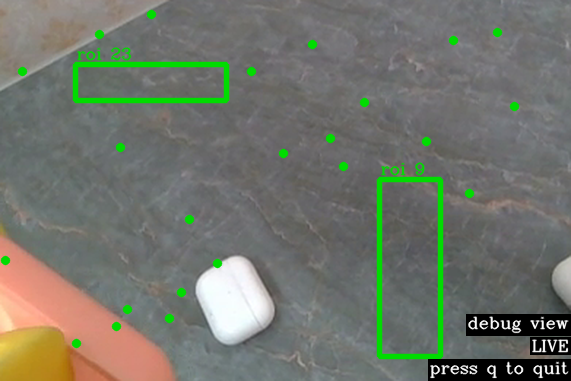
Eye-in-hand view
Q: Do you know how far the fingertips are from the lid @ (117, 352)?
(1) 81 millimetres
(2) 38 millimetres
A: (2)
